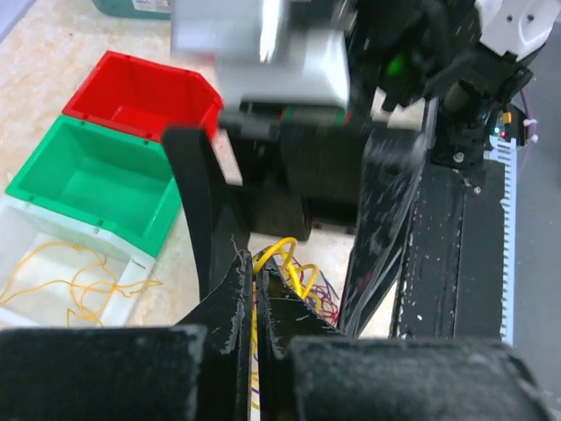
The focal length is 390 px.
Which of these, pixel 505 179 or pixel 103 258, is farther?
pixel 505 179

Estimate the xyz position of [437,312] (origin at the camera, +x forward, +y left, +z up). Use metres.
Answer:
(0.464, -0.184, -0.120)

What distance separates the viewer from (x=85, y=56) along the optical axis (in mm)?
616

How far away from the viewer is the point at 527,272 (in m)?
0.492

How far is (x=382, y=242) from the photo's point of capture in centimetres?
16.8

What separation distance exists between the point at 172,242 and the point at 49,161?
0.183 meters

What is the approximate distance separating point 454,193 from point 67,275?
51.2cm

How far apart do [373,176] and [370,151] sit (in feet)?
0.033

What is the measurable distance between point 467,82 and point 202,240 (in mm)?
448

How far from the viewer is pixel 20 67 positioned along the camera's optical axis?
600 millimetres

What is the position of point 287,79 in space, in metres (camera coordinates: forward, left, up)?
(0.157, -0.002, 0.053)

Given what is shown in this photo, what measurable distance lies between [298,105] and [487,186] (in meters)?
0.460

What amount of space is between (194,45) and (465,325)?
0.452 metres

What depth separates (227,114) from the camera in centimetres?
18.1

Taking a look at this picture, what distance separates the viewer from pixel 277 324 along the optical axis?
0.080 m

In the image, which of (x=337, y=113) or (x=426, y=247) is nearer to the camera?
(x=337, y=113)

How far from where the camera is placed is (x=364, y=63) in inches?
8.66

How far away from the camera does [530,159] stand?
1.861 feet

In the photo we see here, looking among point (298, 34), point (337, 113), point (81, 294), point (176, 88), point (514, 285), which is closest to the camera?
point (298, 34)

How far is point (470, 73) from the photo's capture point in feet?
1.590

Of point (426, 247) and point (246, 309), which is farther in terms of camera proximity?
point (426, 247)

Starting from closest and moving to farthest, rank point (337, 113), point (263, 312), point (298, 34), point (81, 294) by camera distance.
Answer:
point (263, 312)
point (298, 34)
point (337, 113)
point (81, 294)

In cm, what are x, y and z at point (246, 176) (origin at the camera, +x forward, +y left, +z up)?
(21.0, 1.9, 1.8)
